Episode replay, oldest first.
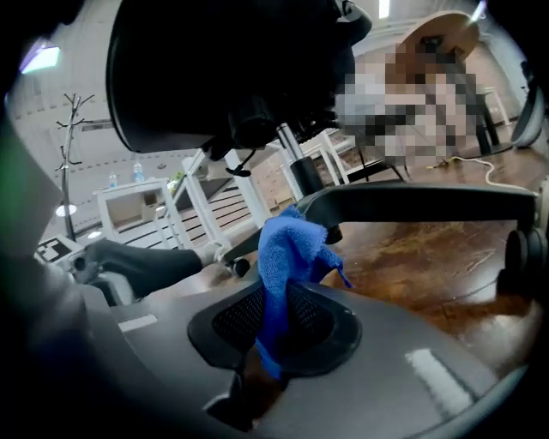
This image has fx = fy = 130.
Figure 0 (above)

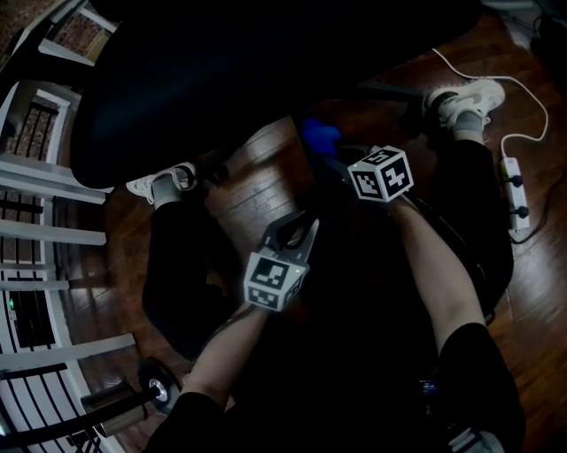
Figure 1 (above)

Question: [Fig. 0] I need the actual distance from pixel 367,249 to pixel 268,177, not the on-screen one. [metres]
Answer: 3.12 m

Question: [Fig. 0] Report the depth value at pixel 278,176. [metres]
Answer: 3.05 m

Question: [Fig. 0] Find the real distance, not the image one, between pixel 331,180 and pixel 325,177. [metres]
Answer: 0.13 m

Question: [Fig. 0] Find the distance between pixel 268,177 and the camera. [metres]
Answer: 3.18 m

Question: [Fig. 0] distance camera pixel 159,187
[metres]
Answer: 0.82 m

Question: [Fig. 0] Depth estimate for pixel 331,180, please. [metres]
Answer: 2.47 m

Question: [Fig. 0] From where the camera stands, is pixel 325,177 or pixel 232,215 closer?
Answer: Pixel 325,177

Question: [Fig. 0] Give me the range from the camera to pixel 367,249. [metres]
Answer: 0.26 m

